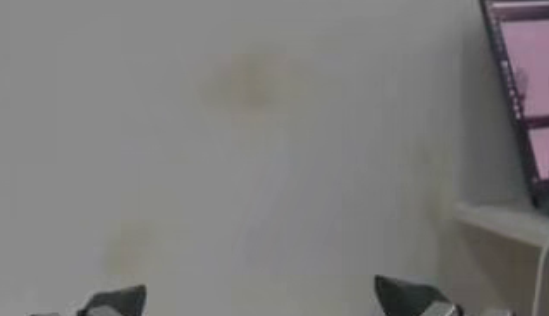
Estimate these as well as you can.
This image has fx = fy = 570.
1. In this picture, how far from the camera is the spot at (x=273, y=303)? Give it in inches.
26.4 inches
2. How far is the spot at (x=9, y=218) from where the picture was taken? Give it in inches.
23.3 inches
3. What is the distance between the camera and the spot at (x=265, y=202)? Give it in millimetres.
659 millimetres
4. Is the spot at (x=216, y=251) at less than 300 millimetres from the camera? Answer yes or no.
no
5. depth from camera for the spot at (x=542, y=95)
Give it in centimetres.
66.0 centimetres
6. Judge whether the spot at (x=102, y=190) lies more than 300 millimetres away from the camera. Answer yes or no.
yes
